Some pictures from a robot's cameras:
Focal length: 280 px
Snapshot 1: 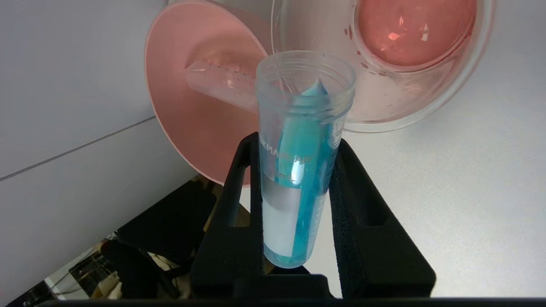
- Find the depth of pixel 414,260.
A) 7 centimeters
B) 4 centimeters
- A
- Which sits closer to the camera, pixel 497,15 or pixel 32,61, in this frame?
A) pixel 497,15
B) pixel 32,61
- A
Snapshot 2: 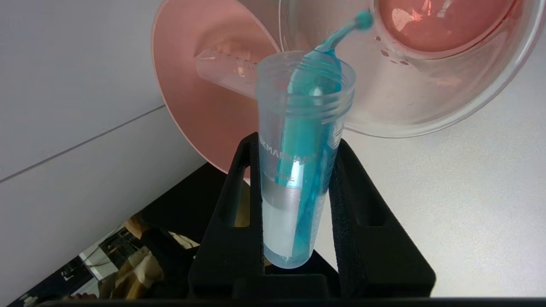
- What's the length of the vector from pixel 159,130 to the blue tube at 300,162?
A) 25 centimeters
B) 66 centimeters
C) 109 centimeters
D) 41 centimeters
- D
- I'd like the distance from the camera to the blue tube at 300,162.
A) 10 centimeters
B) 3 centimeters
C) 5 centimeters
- A
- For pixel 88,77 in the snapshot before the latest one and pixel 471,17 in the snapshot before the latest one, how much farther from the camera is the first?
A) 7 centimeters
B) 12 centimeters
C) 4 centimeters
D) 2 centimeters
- B
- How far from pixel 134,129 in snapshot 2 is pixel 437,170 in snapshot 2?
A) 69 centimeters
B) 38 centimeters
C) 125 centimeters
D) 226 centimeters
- B
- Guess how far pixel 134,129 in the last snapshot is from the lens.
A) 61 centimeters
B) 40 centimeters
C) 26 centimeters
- B
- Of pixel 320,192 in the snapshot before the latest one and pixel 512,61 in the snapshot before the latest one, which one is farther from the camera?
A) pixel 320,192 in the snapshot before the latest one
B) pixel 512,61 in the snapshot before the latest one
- B
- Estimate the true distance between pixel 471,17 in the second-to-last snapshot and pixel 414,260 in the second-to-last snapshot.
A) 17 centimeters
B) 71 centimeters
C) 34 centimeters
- A
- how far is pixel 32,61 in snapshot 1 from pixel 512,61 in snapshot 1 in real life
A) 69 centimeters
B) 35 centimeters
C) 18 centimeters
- B
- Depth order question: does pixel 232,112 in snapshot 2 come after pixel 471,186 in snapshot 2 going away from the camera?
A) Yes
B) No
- A
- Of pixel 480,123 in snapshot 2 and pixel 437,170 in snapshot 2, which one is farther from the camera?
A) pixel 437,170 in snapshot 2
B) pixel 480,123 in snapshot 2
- A
